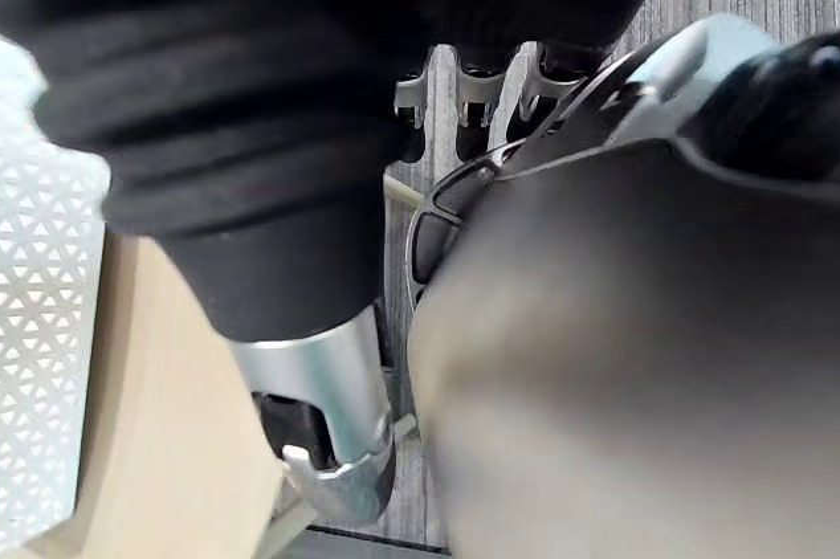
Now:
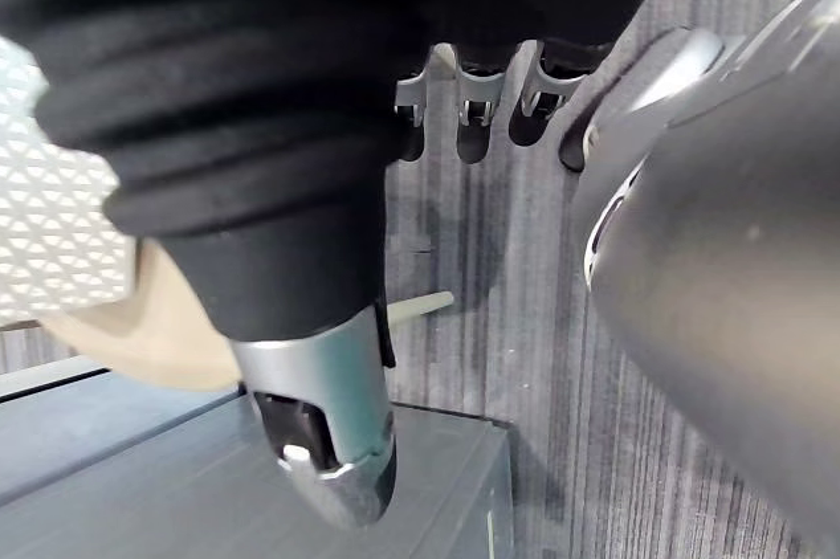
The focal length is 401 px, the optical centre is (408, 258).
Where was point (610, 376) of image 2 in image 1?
hidden
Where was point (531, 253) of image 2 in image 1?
hidden
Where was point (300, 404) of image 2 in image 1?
on the gripper
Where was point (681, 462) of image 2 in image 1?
out of view
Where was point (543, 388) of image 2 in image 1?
hidden
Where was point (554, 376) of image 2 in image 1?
hidden
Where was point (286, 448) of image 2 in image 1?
on the gripper
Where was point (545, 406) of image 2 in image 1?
hidden
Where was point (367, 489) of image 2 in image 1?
on the gripper
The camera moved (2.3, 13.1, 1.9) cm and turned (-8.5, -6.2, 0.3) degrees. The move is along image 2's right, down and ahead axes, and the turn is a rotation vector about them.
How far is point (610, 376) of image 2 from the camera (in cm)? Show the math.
Same point in image 1: hidden, so can't triangulate
Depth by eye ≈ 56.1 cm
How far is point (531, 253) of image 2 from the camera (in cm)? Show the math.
Same point in image 1: hidden, so can't triangulate
Depth by eye ≈ 58.7 cm
